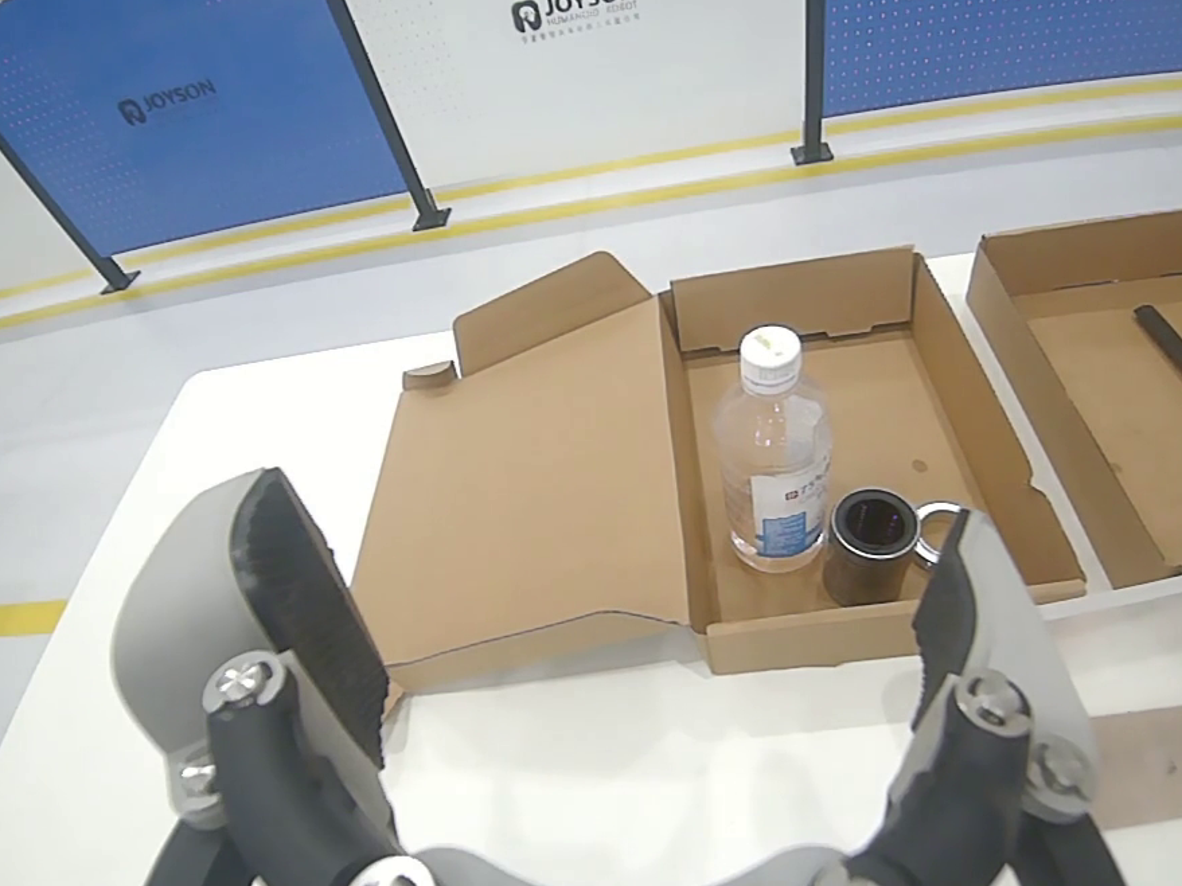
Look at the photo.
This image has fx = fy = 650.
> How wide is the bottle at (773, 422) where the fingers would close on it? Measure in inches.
2.4
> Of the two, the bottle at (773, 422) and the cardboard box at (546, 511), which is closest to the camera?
bottle
